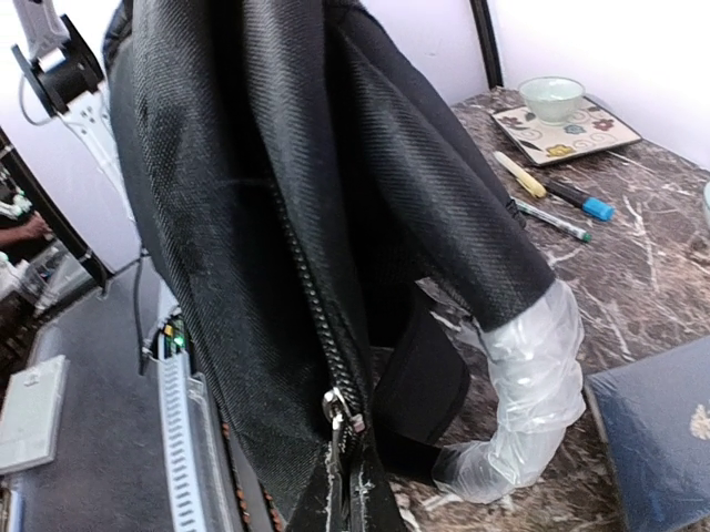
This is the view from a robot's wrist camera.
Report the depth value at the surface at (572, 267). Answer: 14.6 in
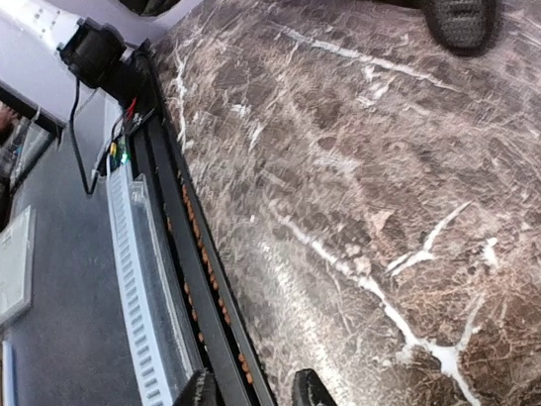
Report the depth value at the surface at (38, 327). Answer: 15.5 in
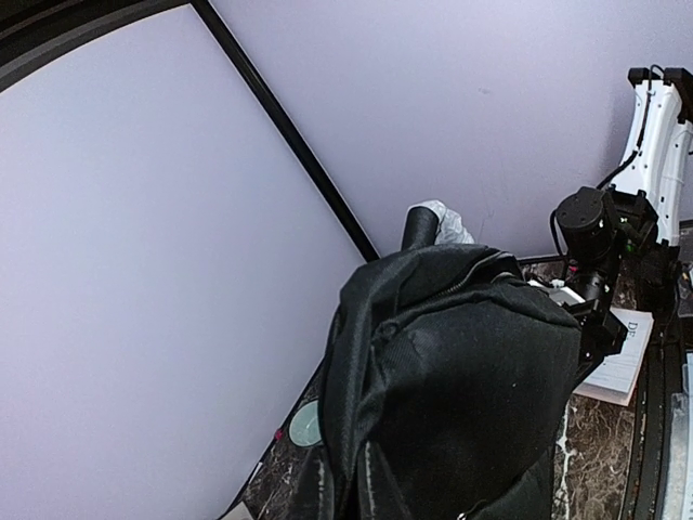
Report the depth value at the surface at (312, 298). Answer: 38.1 in
